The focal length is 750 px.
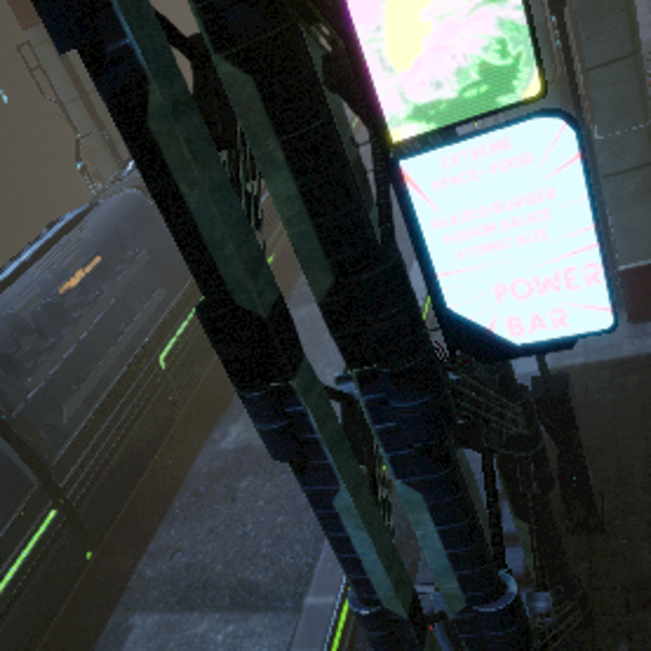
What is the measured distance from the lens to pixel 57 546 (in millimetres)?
13638

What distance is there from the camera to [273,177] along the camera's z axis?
4319mm

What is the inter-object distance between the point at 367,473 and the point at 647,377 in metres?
8.29

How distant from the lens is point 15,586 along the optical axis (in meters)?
12.5

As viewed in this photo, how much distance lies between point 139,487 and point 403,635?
12.8m

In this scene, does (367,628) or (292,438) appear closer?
(292,438)

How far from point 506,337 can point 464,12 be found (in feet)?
5.92

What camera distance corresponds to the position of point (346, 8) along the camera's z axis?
3.88 m

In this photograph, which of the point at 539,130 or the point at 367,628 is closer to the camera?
the point at 539,130

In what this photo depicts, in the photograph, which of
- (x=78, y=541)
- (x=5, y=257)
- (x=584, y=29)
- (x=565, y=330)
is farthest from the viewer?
(x=5, y=257)

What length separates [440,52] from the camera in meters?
3.90

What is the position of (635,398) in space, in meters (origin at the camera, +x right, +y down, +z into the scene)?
(5.08, 1.30, 12.99)

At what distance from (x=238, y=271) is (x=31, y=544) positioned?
10577mm

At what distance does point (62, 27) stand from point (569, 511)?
9162 mm

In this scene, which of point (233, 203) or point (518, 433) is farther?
point (518, 433)

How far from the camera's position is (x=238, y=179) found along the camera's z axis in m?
5.52

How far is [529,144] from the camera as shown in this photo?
404cm

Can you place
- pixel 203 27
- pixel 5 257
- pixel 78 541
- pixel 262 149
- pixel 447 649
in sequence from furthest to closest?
pixel 5 257
pixel 78 541
pixel 447 649
pixel 262 149
pixel 203 27

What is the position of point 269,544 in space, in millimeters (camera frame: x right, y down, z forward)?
(-1159, 4438, 14654)

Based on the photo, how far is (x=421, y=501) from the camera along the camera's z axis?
539 centimetres

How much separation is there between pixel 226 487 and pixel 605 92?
1065 centimetres

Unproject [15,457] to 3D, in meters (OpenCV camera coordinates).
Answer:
(-5.75, 2.46, 13.20)

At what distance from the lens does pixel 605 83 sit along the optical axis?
506 inches
